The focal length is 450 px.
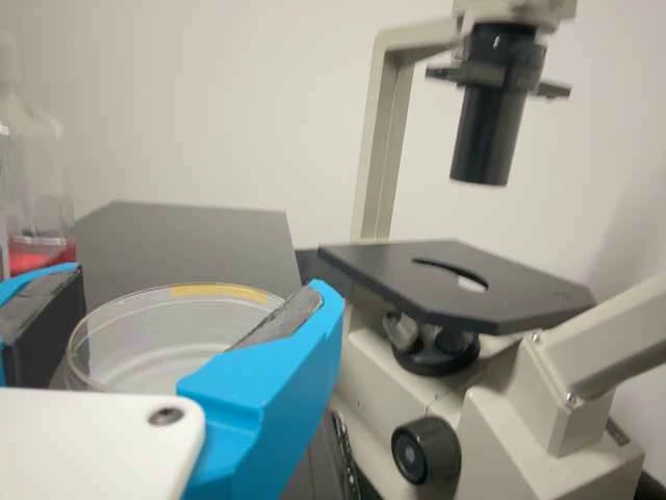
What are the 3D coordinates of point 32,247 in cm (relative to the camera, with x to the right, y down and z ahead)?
(-18.2, -0.1, 27.7)

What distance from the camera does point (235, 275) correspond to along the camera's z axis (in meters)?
0.398

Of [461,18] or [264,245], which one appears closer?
[461,18]

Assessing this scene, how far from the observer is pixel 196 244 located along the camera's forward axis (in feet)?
1.570

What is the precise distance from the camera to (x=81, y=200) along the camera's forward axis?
1.076 m

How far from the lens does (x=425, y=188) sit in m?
0.968

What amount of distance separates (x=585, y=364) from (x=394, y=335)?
0.139m

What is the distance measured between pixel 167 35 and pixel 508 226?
31.99 inches

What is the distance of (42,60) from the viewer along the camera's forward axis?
38.28 inches

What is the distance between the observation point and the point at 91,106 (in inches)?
39.91

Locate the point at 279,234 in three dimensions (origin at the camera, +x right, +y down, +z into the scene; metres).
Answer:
(-0.066, -0.017, 0.552)

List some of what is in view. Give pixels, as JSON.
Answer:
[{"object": "dish", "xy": [157, 333]}]

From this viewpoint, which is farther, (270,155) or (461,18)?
(270,155)

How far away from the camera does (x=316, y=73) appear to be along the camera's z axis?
1.057 meters

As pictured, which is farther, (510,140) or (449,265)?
(449,265)

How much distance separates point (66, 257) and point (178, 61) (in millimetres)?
826

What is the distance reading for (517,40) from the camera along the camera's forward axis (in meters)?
0.316

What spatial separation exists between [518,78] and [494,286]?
0.155 meters
